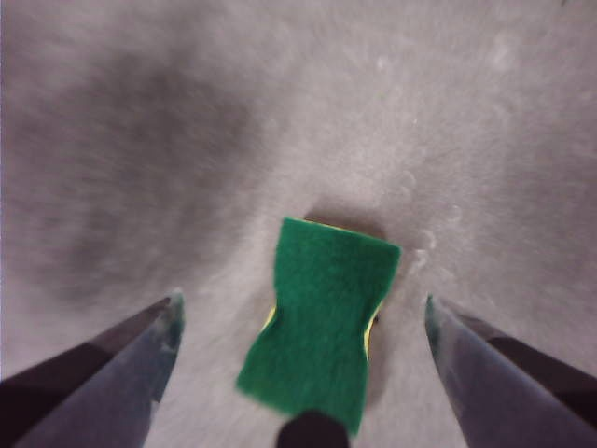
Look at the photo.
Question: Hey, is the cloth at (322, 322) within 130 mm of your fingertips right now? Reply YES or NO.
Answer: YES

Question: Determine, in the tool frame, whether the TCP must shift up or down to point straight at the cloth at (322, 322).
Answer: down

